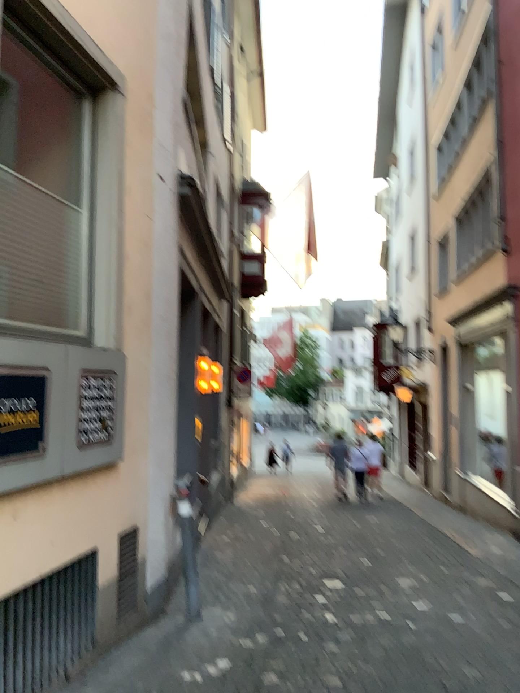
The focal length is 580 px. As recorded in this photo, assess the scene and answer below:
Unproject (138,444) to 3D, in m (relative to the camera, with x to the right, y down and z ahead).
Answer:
(-0.85, 0.73, 4.03)

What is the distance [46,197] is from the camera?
330cm

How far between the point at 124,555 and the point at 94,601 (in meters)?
0.43

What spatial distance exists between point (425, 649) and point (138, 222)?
3.53m

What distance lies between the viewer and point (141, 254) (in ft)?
13.7

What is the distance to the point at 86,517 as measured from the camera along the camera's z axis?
3326 millimetres

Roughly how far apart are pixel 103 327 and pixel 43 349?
2.39 feet

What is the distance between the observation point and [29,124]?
3.87 meters

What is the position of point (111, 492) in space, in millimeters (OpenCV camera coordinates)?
(-925, 962, 3609)

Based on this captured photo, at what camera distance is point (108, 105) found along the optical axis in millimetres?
3834

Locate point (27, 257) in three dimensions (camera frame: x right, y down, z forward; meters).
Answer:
(-1.25, -0.44, 3.11)

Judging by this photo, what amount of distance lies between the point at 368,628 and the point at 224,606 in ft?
3.71

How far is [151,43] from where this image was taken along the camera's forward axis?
4.30 metres

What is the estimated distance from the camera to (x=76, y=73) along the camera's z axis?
3.63 m

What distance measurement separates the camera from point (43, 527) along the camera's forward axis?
293 centimetres

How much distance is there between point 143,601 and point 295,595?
137cm

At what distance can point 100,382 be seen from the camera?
3414 mm
